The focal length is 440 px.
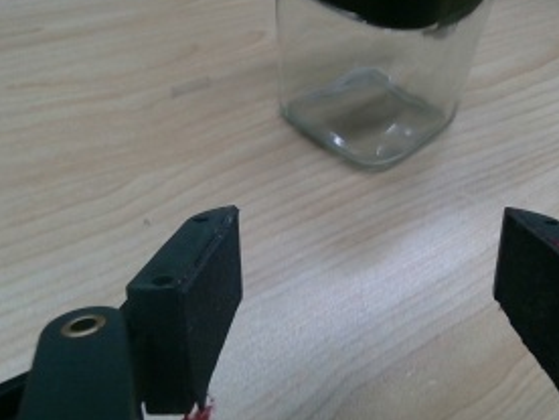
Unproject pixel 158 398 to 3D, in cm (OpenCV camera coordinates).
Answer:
(-1.9, 3.1, 7.3)

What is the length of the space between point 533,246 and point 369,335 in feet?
0.24

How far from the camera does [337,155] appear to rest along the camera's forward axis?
7.93 inches

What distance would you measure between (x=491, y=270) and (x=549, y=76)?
15.9 cm

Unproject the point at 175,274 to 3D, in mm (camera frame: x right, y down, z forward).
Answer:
(-17, 11, 73)

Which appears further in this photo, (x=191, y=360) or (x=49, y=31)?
(x=49, y=31)

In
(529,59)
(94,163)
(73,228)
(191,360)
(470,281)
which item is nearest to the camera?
(191,360)

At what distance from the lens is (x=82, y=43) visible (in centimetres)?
26.9

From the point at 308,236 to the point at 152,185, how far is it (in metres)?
0.07

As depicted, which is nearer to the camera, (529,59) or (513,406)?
(513,406)

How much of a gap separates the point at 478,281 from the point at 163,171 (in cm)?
13.7

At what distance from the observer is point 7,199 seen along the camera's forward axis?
18.6 centimetres

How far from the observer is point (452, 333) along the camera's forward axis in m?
0.14

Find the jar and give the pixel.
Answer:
(375, 74)

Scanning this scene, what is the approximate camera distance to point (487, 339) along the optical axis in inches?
5.48

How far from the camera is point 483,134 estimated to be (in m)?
0.21

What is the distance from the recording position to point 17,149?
8.17 inches

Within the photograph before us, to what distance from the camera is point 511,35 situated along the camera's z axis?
280mm
